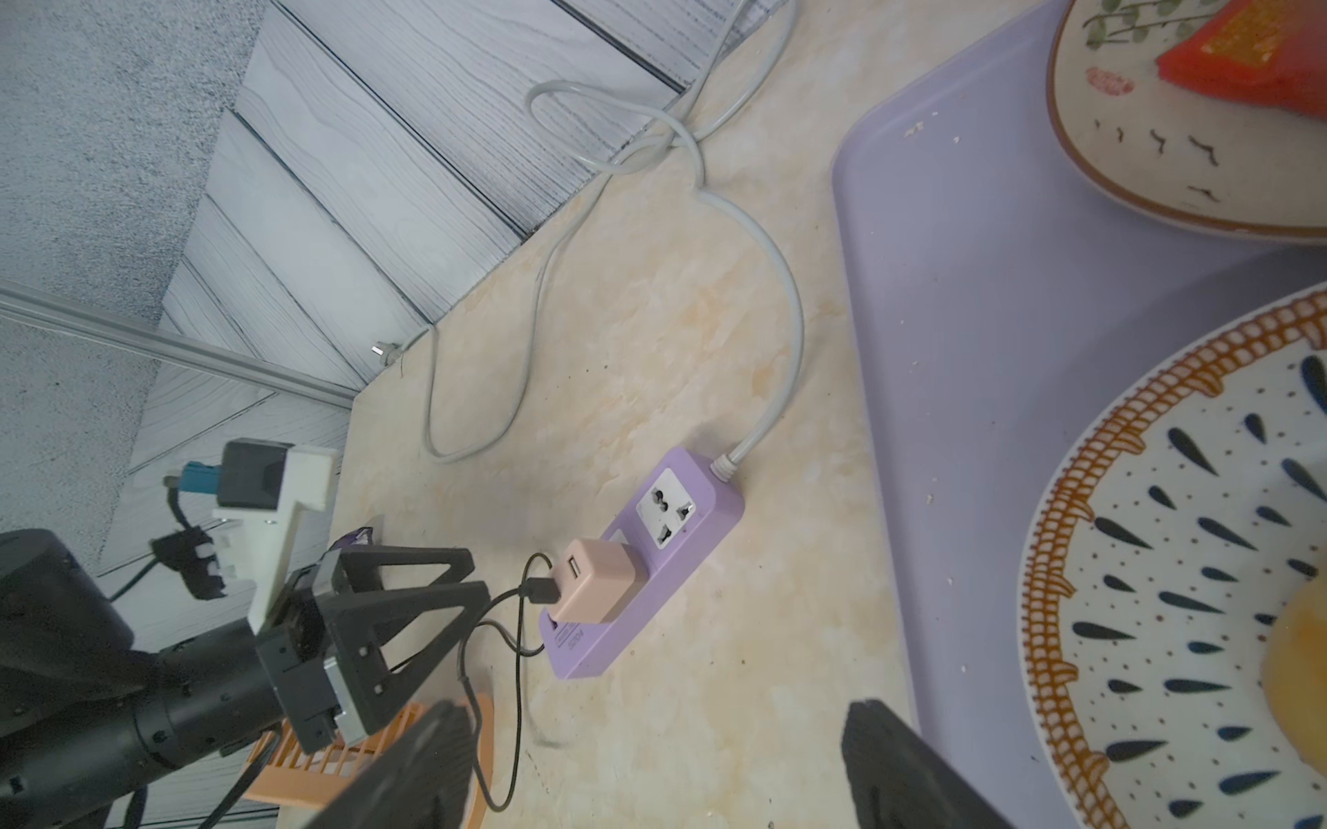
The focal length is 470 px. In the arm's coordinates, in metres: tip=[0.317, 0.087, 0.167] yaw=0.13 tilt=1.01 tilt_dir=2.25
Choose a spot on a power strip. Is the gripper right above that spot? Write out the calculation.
Power strip: pixel (684, 510)
Going straight down, the gripper lands at: (881, 653)
Error right in the image: about -0.087 m
Error up in the image: about 0.065 m
Image right, in the arm's axes = (cos(yaw), sin(yaw)) = (cos(0.13), sin(0.13)) = (0.992, 0.130)
Image up, in the arm's axes = (-sin(yaw), cos(yaw)) = (-0.130, 0.992)
Move = error right * image right + error up * image up = -0.087 * (0.992, 0.130) + 0.065 * (-0.130, 0.992) = (-0.095, 0.053) m
New position = tip + move = (0.317, 0.087) + (-0.095, 0.053) = (0.222, 0.140) m
Length of the move = sqrt((-0.095)^2 + 0.053^2) = 0.109 m
Lined up (within 0.02 m)? 0.109 >= 0.02, so no
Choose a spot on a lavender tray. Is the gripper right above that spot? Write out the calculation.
Lavender tray: pixel (1025, 295)
Going straight down, the gripper lands at: (881, 653)
Error right in the image: about 0.080 m
Error up in the image: about 0.138 m
Image right, in the arm's axes = (cos(yaw), sin(yaw)) = (cos(0.13), sin(0.13)) = (0.992, 0.130)
Image up, in the arm's axes = (-sin(yaw), cos(yaw)) = (-0.130, 0.992)
Move = error right * image right + error up * image up = 0.080 * (0.992, 0.130) + 0.138 * (-0.130, 0.992) = (0.061, 0.147) m
New position = tip + move = (0.317, 0.087) + (0.061, 0.147) = (0.378, 0.234) m
Length of the move = sqrt(0.061^2 + 0.147^2) = 0.159 m
Lined up (within 0.02 m)? 0.159 >= 0.02, so no
